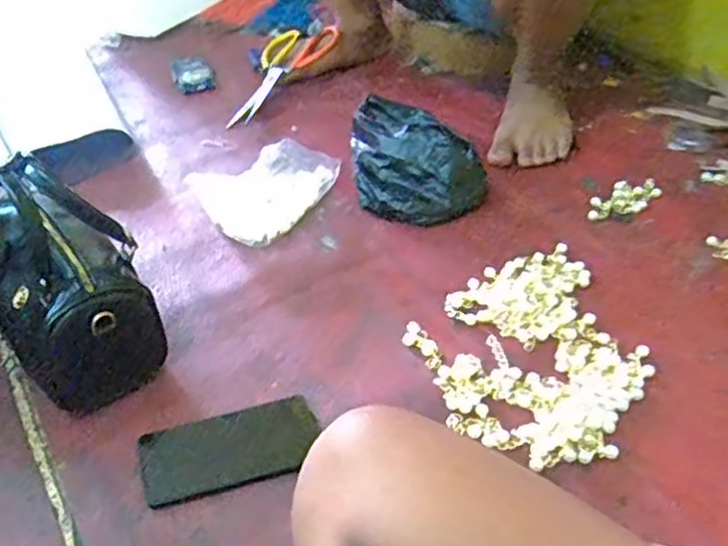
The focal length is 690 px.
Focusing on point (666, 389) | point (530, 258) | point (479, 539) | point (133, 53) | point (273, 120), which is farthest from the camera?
point (133, 53)

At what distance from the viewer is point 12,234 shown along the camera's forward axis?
27.02 inches

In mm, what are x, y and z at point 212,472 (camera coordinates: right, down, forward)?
(-140, 182, 617)

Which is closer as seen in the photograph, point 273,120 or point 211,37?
point 273,120

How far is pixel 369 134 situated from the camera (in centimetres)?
95.2

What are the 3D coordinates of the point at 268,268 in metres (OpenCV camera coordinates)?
(-0.118, -0.006, 0.827)

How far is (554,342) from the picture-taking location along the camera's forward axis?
759 mm

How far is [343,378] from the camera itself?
27.89 inches

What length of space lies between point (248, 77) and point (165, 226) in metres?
0.442

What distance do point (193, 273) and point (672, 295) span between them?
0.564 m

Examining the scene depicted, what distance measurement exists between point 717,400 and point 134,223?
701 mm

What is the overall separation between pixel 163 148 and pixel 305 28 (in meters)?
0.464

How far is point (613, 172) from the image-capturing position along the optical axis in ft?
3.364

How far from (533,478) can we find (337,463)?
5.49 inches

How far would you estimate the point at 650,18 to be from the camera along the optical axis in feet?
3.889

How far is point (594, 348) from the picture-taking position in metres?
0.762

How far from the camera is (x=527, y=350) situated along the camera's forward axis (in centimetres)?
75.1

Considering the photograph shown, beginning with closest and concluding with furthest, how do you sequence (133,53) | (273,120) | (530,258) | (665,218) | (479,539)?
(479,539) < (530,258) < (665,218) < (273,120) < (133,53)

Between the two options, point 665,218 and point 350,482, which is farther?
point 665,218

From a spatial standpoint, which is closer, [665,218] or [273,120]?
[665,218]

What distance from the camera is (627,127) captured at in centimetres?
111.5

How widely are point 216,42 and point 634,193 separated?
75.3 centimetres

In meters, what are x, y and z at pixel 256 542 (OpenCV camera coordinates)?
(-0.090, 0.223, 0.561)
